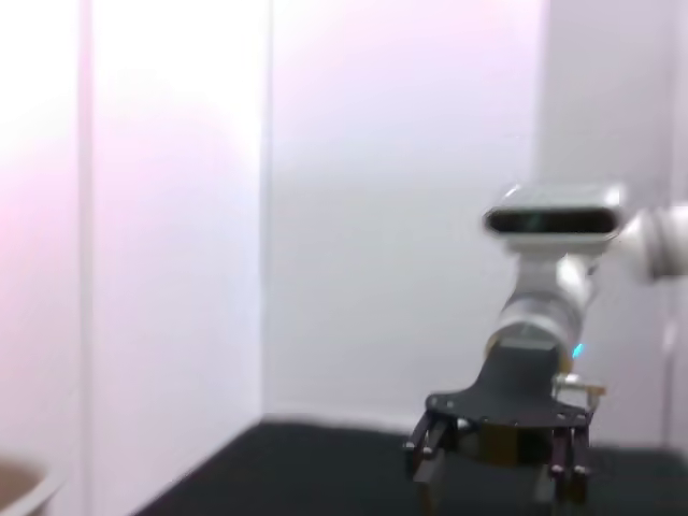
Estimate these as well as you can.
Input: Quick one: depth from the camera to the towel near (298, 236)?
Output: not in the image
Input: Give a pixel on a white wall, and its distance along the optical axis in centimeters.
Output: (375, 215), 90.3 cm
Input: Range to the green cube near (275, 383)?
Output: not visible
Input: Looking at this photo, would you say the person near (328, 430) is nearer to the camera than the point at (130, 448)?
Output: not found
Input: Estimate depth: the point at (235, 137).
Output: about 83.6 cm
